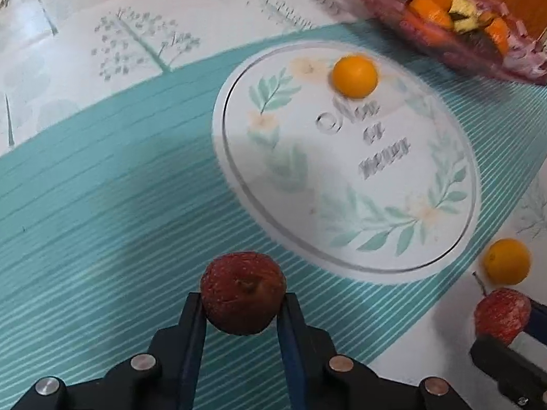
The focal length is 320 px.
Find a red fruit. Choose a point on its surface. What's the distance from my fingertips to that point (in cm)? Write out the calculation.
Where the fingertips would meet: at (235, 306), depth ≈ 13.1 cm
Red fruit: at (242, 286), depth ≈ 10.5 cm
Ahead = object depth - fingertip depth = 10.5 - 13.1 = -2.6 cm
Right of the fingertips ≈ 0.2 cm
Down from the fingertips ≈ -1.3 cm
Straight-line distance = √(ahead² + right² + down²) = √((-2.6)² + 0.2² + (-1.3)²) = 2.9 cm
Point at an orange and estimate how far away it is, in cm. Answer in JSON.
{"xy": [355, 75], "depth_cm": 19.1}
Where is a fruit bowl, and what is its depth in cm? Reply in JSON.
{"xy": [424, 33], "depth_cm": 18.0}
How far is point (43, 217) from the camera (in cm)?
16.7
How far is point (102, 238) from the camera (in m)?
0.16
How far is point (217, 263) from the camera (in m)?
0.11
